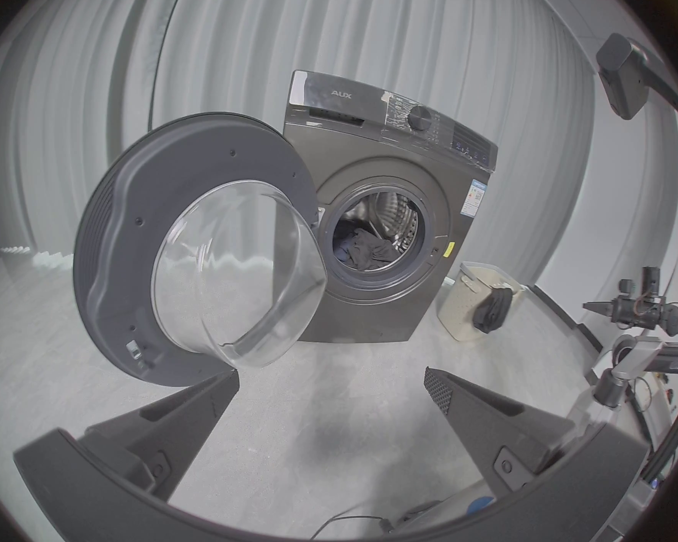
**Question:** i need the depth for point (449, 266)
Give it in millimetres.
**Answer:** 647

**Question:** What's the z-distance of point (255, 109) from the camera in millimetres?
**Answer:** 679

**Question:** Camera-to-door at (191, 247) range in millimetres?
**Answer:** 182

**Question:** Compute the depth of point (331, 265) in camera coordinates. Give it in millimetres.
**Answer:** 580

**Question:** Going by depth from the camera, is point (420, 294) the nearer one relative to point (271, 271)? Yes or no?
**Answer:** no

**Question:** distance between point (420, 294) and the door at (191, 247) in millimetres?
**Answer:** 694

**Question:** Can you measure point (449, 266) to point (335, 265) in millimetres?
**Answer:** 400

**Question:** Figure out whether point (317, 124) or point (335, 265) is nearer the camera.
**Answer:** point (317, 124)

